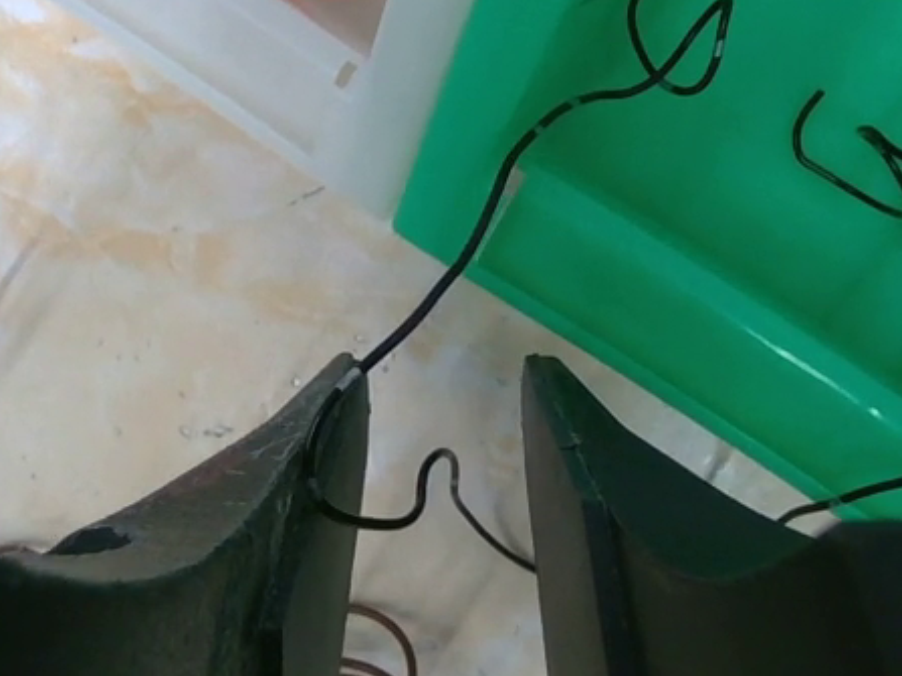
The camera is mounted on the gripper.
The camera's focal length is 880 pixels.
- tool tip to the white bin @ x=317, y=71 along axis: 2.7 cm.
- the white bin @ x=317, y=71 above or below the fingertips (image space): Above.
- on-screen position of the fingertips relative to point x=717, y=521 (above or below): Above.
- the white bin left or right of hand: Left.
